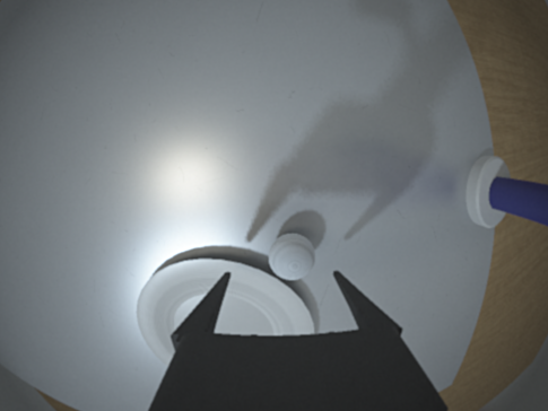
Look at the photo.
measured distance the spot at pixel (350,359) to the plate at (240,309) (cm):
17.0
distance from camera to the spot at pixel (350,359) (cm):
6.9
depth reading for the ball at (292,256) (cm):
17.3
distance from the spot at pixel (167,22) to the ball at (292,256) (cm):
25.9
